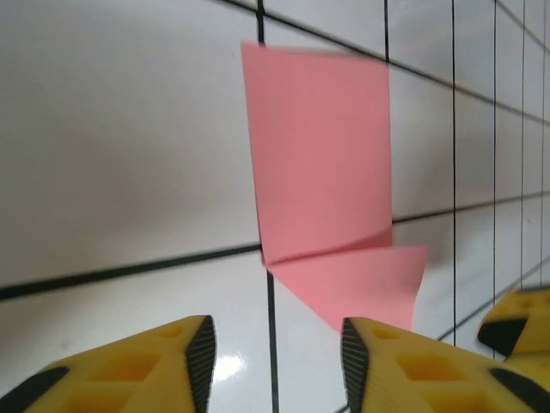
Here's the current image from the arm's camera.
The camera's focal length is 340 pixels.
Along the camera's viewing axis, the spot at pixel x=393, y=195 is 217 mm out.
A string stretched from the spot at pixel x=393, y=195 to the spot at pixel x=177, y=108 would measure 149 mm.
Taking depth into account, the spot at pixel x=343, y=175 and the spot at pixel x=499, y=151 are 263 mm apart.
The Euclidean distance from the spot at pixel x=74, y=317 to the spot at pixel x=82, y=126 measures 58 mm.
Relative to the camera, the spot at pixel x=82, y=126 sits at a depth of 102 mm.
The distance from the camera to the spot at pixel x=74, y=317 is 102 mm.
Comparing the spot at pixel x=177, y=108 with the spot at pixel x=499, y=151, the nearer to the camera is the spot at pixel x=177, y=108.
